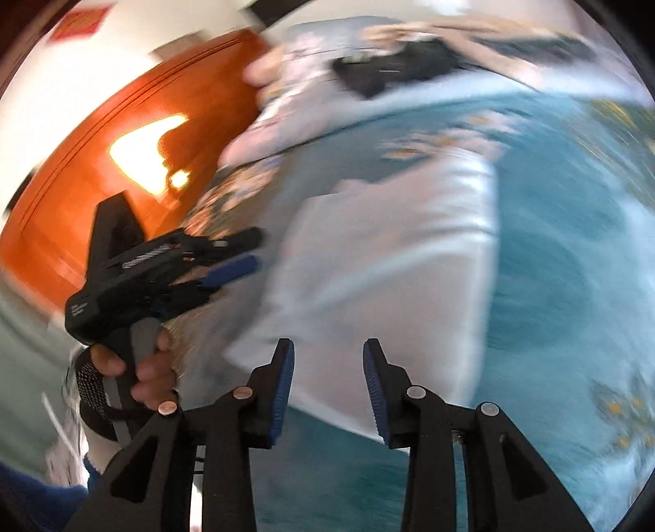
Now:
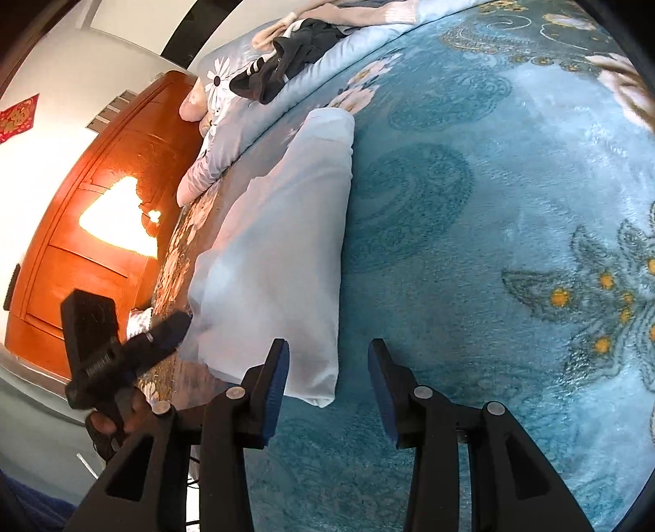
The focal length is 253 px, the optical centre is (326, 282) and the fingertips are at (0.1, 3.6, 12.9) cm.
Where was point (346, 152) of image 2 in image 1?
[492, 213]
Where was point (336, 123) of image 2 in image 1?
[485, 177]
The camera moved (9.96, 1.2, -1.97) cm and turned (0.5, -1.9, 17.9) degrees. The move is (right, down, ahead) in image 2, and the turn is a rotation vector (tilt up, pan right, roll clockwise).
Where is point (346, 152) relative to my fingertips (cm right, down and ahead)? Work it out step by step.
Match in image 1: (492, 213)
Lens distortion: too large to triangulate
Depth ≈ 19.0 cm
Right of the camera ≈ 1.6 cm
Down from the camera ≈ -10.8 cm
Offset = (right, down, depth) − fingertips = (1.6, -10.8, 19.0) − (0.1, 3.6, 12.9) = (1.5, -14.4, 6.1) cm
If I closed now, would that point be between the fingertips? no
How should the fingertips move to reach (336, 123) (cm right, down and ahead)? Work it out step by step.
Match in image 1: (485, 177)
Lens distortion: too large to triangulate
Depth ≈ 19.6 cm
Right of the camera ≈ 0.9 cm
Down from the camera ≈ -14.4 cm
Offset = (right, down, depth) − fingertips = (0.9, -14.4, 19.6) − (0.1, 3.6, 12.9) = (0.8, -18.0, 6.7) cm
If I closed now, would that point be between the fingertips? no
